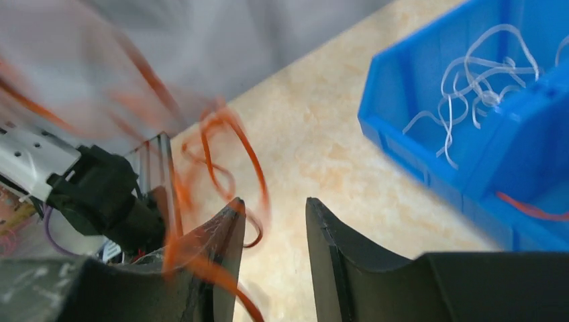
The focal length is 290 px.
Question: am i left of the blue bin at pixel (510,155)
(yes/no)
Answer: yes

